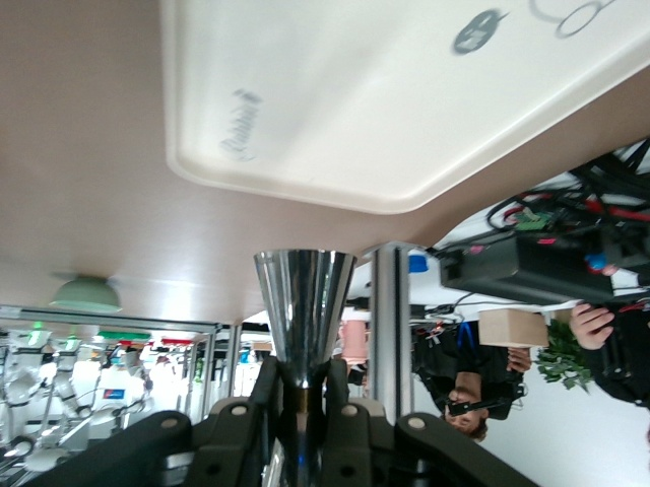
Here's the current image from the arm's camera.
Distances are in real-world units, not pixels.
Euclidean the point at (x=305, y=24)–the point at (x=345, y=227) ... 11.6 inches
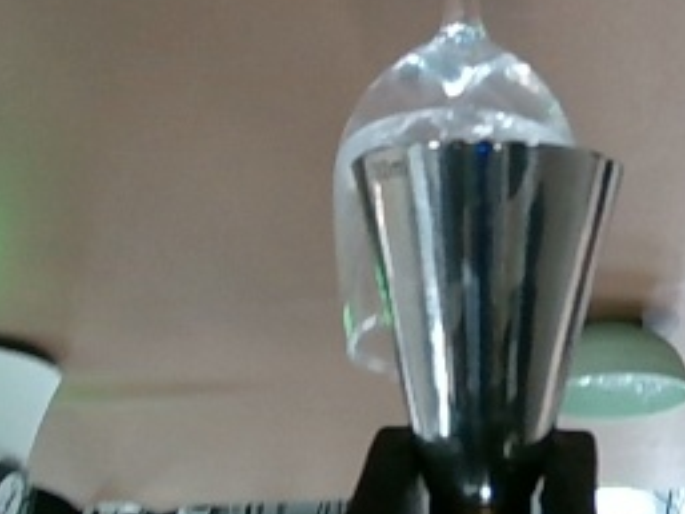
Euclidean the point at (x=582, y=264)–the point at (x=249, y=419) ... 40.2 inches
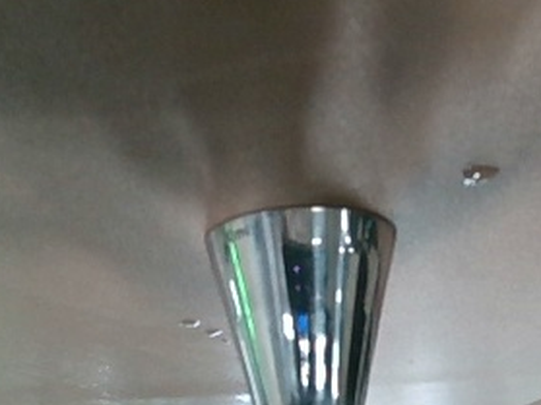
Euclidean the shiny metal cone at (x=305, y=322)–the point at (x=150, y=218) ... 1.4 inches
